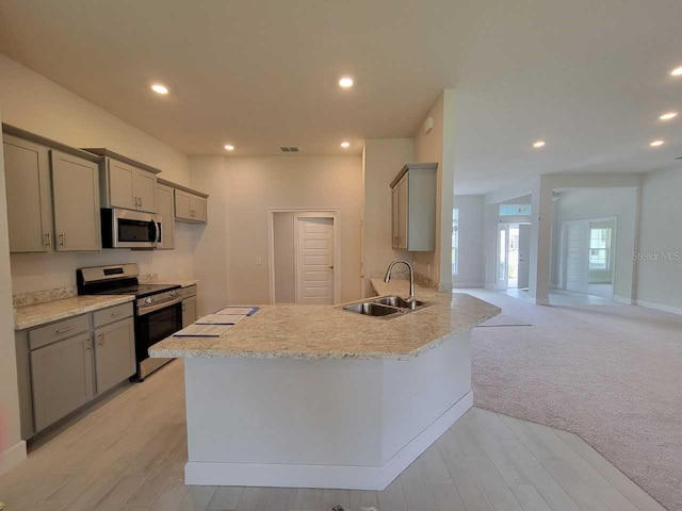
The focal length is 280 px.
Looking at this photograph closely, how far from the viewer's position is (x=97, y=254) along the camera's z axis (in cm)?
311

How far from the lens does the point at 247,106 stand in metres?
3.16

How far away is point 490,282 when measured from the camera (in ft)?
29.0

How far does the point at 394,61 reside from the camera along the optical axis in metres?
2.35

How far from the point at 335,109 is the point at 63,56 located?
2.36 metres

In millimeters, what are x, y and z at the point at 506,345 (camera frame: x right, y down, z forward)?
(2301, 1250, 3941)

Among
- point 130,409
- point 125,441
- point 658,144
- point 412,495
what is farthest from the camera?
point 658,144

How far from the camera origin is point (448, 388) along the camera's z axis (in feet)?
7.29

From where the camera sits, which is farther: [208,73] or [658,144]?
[658,144]

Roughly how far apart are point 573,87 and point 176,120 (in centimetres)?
438

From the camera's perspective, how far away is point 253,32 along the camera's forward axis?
6.72 feet

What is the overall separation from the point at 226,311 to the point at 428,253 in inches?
90.6

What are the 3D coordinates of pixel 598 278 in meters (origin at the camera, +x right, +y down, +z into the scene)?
(7.02, 0.63, 7.75)

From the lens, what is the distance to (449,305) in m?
2.34

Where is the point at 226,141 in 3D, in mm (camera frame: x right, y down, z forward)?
(-1698, -1698, 4207)

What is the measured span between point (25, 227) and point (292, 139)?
3031 mm

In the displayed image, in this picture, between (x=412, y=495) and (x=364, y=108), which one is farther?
(x=364, y=108)

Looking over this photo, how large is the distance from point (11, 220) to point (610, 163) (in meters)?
8.46

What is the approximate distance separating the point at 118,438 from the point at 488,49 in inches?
161

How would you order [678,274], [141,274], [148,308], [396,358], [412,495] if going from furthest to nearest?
[678,274]
[141,274]
[148,308]
[412,495]
[396,358]

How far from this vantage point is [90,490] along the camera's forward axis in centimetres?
166

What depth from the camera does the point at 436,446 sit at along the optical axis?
6.60 ft
